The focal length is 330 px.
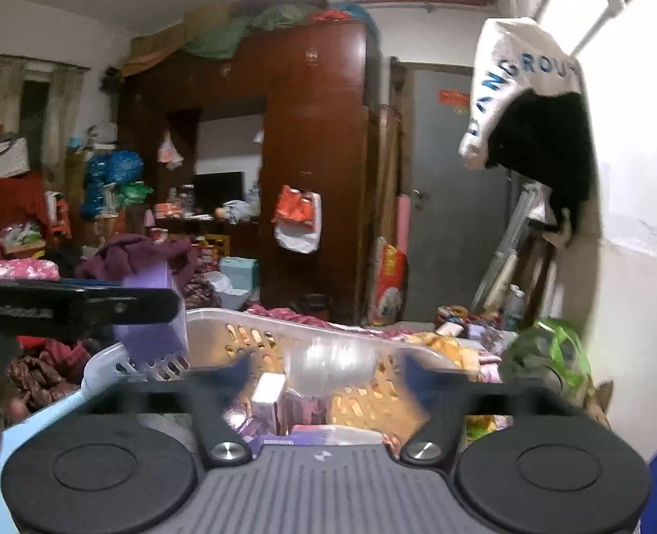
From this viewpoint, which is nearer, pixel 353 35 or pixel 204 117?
pixel 353 35

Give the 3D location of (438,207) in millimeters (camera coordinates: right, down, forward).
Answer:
(829, -455, 2387)

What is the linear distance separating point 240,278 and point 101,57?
327.2 centimetres

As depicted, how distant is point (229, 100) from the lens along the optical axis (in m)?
2.433

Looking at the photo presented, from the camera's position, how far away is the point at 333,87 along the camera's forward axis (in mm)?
2130

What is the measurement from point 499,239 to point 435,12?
82.43 inches

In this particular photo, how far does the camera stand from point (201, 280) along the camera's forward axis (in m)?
1.083

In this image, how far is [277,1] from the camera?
6.967ft

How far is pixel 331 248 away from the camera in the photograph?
2.357m

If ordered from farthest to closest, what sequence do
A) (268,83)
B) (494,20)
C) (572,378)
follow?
(268,83) → (494,20) → (572,378)

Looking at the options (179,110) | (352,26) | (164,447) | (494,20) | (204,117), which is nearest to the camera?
(164,447)

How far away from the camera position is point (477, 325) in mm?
1379

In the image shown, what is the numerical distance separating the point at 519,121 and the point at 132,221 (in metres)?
2.934

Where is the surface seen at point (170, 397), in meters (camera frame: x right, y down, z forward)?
(-0.043, 0.035, 0.078)

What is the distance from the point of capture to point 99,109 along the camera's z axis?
9.356ft

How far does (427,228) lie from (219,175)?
1.896m

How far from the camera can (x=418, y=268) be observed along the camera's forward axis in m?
2.508

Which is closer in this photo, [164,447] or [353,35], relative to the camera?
[164,447]

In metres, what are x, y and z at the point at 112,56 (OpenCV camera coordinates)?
(-2.595, -2.555, 2.755)

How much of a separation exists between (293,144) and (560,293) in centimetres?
197.5

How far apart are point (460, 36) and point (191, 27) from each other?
2446mm

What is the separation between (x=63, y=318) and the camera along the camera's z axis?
0.361 feet

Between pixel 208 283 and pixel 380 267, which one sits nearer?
pixel 208 283
